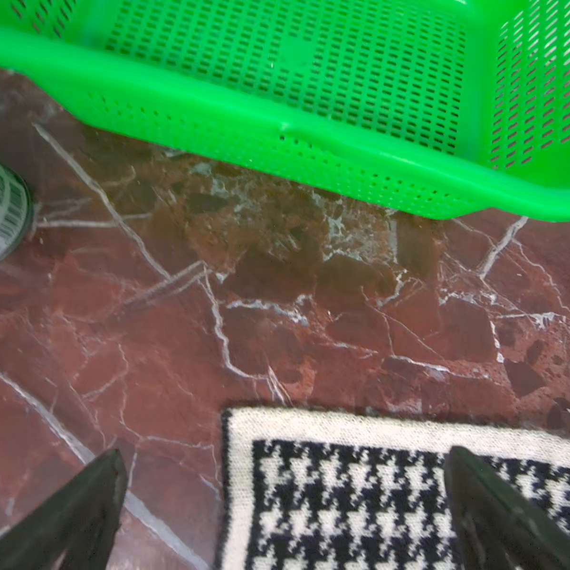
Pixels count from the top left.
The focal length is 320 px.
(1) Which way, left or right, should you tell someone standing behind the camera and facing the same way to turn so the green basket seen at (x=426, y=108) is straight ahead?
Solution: right
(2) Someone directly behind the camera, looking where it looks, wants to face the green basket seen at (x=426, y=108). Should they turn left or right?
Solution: right
